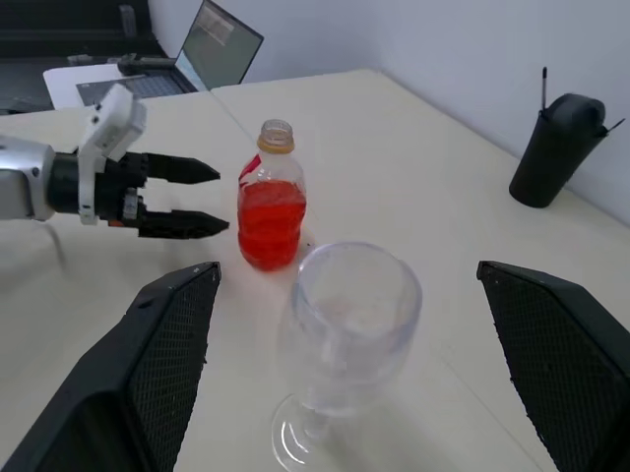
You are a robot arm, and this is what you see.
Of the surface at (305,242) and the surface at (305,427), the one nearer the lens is the surface at (305,427).
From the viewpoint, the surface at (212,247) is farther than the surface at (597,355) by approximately 357 mm.
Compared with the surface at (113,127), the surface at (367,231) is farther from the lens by 195 mm.
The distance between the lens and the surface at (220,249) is 418 mm.
